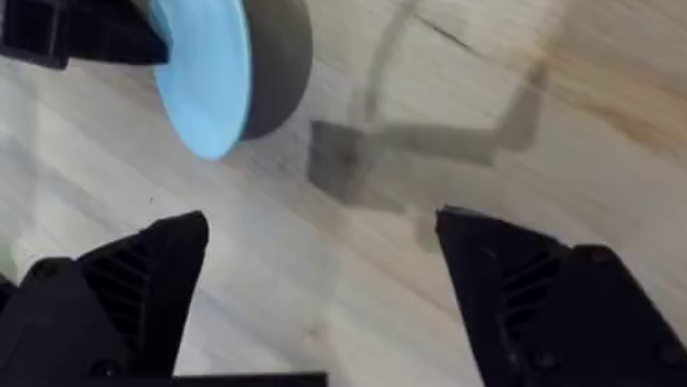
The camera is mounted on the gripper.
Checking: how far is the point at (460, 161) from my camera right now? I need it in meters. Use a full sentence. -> The z-distance from the camera to the point at (460, 161) is 0.266 m.
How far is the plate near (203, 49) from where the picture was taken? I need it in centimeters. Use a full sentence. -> The plate near (203, 49) sits 25.9 cm from the camera.
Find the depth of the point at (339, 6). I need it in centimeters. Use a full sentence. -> The distance between the lens and the point at (339, 6) is 25.8 cm.
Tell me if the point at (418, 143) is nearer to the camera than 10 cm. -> No
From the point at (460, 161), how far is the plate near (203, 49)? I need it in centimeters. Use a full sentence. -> In the real scene, the point at (460, 161) and the plate near (203, 49) are separated by 14.6 cm, point to point.
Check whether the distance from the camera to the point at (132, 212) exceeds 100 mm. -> Yes
